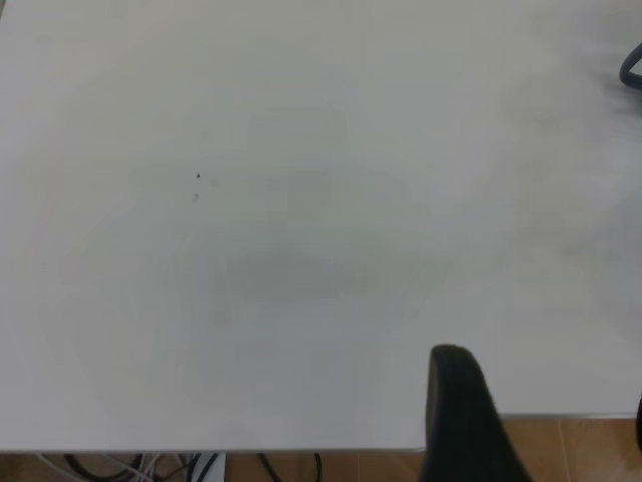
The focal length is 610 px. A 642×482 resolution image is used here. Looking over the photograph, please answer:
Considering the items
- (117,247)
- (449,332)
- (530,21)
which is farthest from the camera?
(530,21)

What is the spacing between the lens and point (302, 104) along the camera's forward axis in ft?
1.93

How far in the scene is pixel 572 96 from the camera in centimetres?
59.4

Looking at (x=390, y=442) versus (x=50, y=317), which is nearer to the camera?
(x=390, y=442)

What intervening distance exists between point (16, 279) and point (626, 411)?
486mm

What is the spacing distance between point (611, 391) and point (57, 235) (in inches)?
18.12

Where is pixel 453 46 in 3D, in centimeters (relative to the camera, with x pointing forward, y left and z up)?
(62.2, -12.7, 20.3)

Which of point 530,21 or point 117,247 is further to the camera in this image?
point 530,21

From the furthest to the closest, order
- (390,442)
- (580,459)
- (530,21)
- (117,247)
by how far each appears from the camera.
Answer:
(580,459) > (530,21) > (117,247) > (390,442)

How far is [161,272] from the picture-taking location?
0.51 m

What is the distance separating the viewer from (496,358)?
1.561 ft

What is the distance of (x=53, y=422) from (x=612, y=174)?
0.51m

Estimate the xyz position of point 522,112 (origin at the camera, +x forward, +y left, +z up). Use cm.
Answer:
(58.5, -18.4, 12.8)

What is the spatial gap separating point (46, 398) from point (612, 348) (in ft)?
1.42

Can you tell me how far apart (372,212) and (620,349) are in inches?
8.82

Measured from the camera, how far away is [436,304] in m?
0.50

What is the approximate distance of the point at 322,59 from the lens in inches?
24.14

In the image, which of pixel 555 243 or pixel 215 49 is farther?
pixel 215 49

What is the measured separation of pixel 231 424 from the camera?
0.45 m

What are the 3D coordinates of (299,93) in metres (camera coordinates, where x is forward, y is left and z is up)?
(0.594, 0.027, 0.149)

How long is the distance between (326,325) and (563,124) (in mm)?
298

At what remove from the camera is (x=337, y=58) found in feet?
2.01

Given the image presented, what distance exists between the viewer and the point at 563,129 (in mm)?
577
